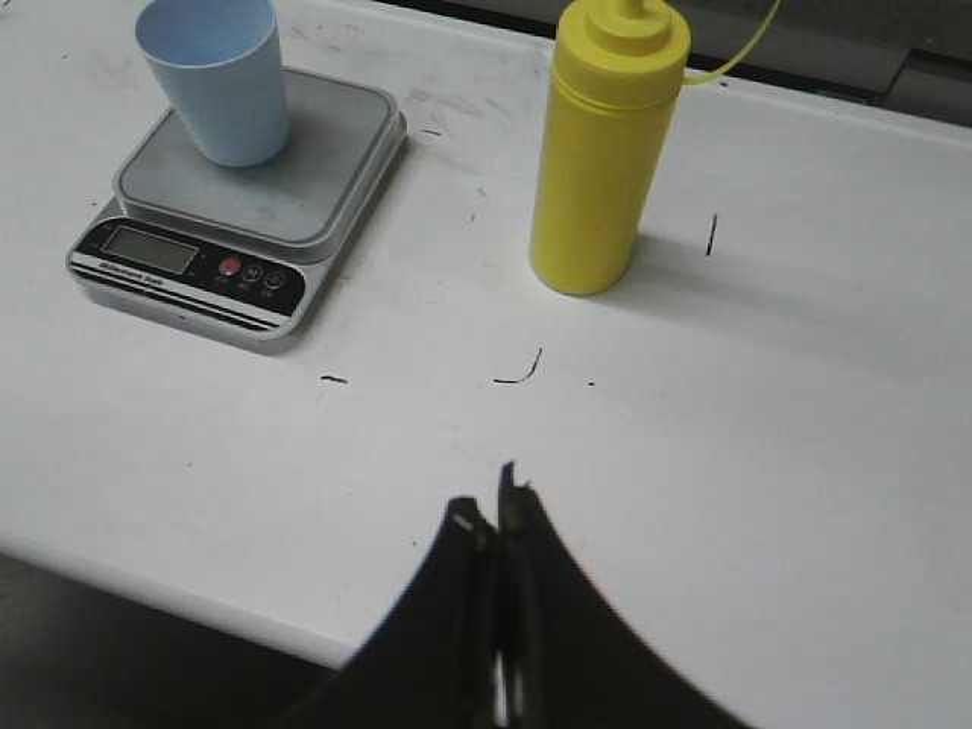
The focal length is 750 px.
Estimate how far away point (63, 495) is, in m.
0.385
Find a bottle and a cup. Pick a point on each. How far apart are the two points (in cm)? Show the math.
Bottle: pixel (623, 49), depth ≈ 33.0 cm
Cup: pixel (207, 94), depth ≈ 40.2 cm
Gap across the image ≈ 20.8 cm
Depth gap = 40.2 − 33.0 = 7.2 cm
Straight-line distance = √(gap across the image² + depth gap²) = √(20.8² + 7.2²) = 22.0 cm
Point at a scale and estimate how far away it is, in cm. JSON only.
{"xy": [201, 246], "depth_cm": 44.8}
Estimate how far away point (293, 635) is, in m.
0.351
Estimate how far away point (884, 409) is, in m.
0.427
